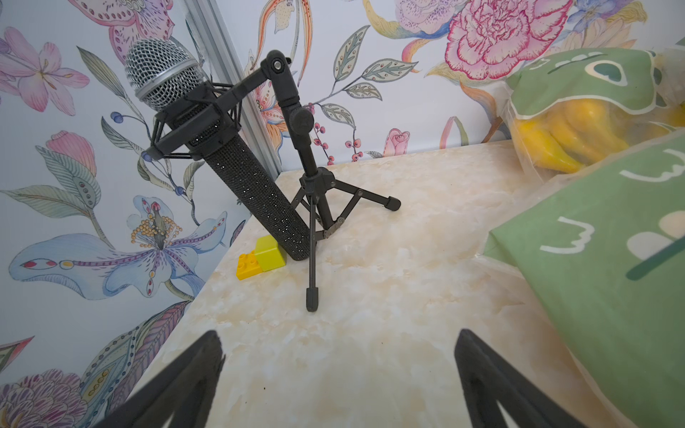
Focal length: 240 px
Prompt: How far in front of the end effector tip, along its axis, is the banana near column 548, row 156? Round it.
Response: about 0.21 metres

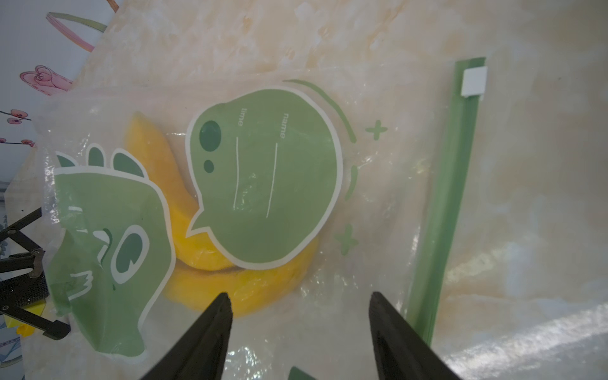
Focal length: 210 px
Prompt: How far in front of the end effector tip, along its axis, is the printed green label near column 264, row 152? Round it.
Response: about 0.07 metres

